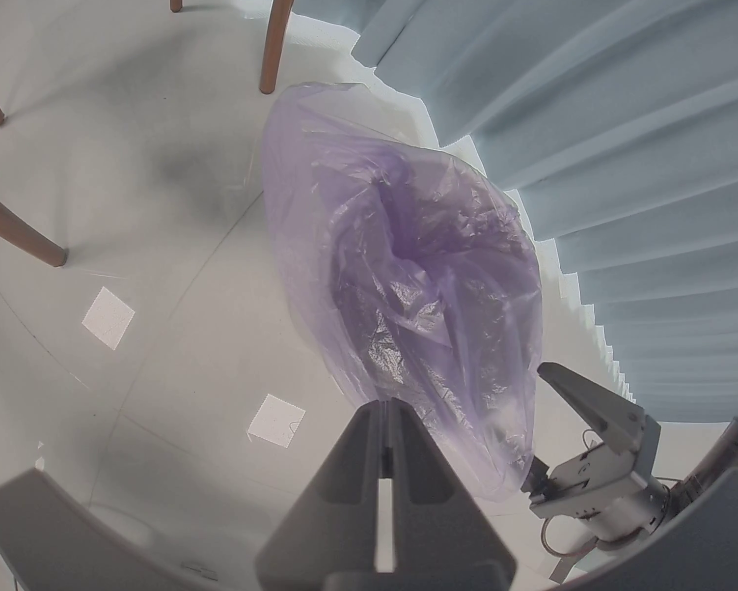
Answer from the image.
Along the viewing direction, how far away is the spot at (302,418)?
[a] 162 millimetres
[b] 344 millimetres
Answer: b
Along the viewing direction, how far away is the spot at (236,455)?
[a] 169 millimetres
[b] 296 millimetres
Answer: b
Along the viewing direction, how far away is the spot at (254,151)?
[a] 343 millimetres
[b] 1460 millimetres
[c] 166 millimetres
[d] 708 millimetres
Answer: a
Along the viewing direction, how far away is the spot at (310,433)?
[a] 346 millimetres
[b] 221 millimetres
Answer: a
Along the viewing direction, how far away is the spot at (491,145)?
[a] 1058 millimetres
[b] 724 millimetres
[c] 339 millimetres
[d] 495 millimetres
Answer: d
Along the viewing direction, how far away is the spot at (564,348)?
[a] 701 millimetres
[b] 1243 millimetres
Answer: a
